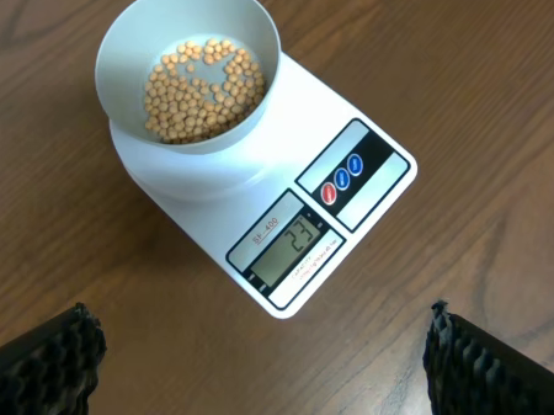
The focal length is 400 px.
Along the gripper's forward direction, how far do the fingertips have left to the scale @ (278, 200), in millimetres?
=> Around 184 millimetres
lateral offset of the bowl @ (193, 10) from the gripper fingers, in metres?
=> 0.051 metres to the left
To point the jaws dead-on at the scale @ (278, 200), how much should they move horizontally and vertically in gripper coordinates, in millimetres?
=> 8 millimetres to the right and 58 millimetres down
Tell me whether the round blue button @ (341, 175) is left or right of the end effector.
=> Right
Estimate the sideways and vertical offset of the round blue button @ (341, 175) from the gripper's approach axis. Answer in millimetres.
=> 54 millimetres to the right and 44 millimetres down
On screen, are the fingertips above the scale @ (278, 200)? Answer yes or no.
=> No
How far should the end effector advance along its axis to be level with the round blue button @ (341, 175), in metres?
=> Around 0.195 metres
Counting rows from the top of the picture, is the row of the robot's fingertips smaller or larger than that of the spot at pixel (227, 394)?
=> Smaller
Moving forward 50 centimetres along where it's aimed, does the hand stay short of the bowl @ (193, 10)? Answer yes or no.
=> No
